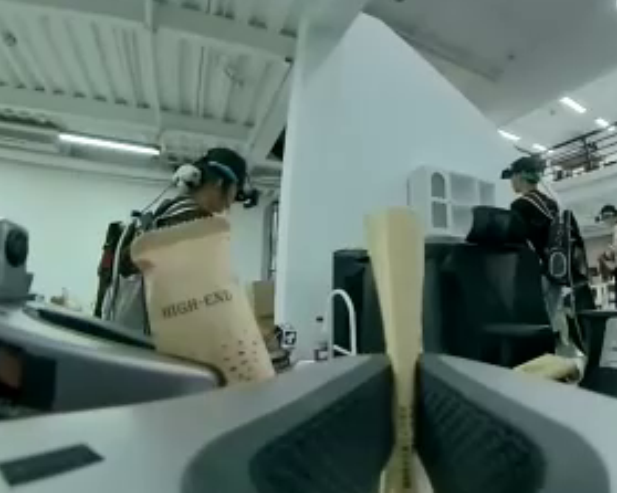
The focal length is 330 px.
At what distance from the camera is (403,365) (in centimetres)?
10.3

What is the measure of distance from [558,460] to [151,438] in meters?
0.081

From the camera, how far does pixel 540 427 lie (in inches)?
2.33

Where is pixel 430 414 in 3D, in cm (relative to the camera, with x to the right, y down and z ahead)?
(3.6, 5.5, 9.9)

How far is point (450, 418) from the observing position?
0.087 meters

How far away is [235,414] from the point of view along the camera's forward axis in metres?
0.079

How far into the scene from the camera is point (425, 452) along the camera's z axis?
0.101 meters

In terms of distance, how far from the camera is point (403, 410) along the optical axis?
0.342ft

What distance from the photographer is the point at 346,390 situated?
0.302ft

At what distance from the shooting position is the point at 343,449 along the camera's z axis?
8.9 centimetres

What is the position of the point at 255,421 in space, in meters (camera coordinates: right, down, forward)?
(-0.013, 0.040, 0.076)

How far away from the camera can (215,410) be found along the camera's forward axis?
8.0 centimetres

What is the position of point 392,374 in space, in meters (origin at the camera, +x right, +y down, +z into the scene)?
(0.025, 0.042, 0.105)
